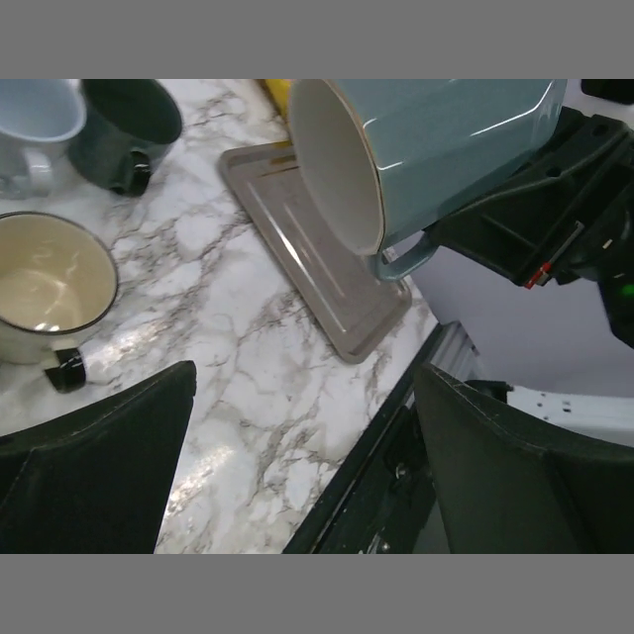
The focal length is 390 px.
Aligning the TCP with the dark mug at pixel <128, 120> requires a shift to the left.
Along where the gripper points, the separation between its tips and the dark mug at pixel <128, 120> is 32.5 cm.
